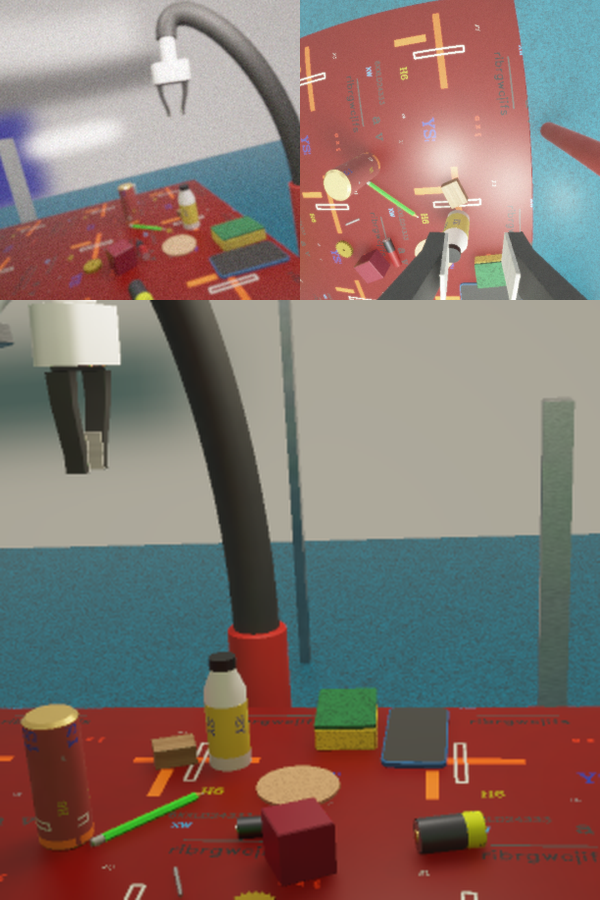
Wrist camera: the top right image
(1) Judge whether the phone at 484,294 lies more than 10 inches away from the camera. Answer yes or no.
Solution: Yes
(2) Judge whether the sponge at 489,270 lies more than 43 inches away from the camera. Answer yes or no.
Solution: No
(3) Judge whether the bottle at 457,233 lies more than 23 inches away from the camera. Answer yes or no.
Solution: No
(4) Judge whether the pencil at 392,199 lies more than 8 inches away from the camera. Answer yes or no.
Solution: Yes
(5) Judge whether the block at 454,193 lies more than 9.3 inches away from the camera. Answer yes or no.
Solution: Yes
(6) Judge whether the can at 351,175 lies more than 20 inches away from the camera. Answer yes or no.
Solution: No
